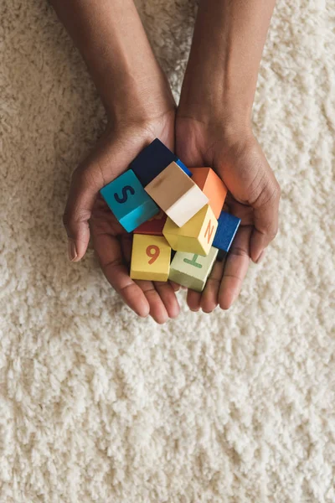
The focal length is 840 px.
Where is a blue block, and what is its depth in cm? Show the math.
Location: (129, 200)
Opposite edges: (115, 179), (143, 221)
Apparent size = √((143 - 115)² + (221 - 179)²) = 50 px
True size ≈ 4.0 cm
Distance from the camera = focal length · true size / apparent size = 840 · 4.0 / 50 = 67.2 cm
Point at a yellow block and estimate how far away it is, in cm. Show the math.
Location: (193, 233)
Opposite edges: (168, 242), (217, 223)
Apparent size = √((217 - 168)² + (242 - 223)²) = 53 px
True size ≈ 4.1 cm
Distance from the camera = focal length · true size / apparent size = 840 · 4.1 / 53 = 65.0 cm
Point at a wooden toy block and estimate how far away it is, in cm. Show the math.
Location: (177, 194)
Opposite edges: (158, 174), (194, 214)
Apparent size = √((194 - 158)² + (214 - 174)²) = 54 px
True size ≈ 4.1 cm
Distance from the camera = focal length · true size / apparent size = 840 · 4.1 / 54 = 63.8 cm
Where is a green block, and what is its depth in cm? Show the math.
Location: (192, 269)
Opposite edges: (168, 278), (215, 258)
Apparent size = √((215 - 168)² + (278 - 258)²) = 51 px
True size ≈ 4.1 cm
Distance from the camera = focal length · true size / apparent size = 840 · 4.1 / 51 = 67.5 cm
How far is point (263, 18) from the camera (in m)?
0.712
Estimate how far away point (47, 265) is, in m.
0.723
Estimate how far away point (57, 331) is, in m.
0.717
